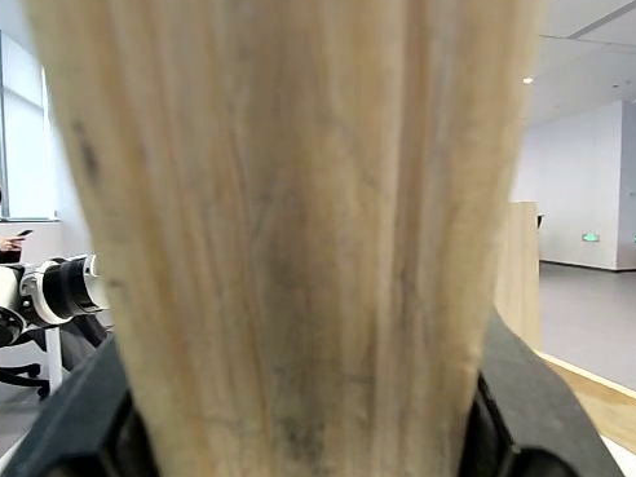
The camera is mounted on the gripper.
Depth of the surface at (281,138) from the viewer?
5.6 cm

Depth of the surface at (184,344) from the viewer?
6.3 cm

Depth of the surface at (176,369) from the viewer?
6.4 cm

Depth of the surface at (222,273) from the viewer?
6.1 cm

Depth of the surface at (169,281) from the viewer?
6.0 cm

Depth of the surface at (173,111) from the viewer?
5.4 cm

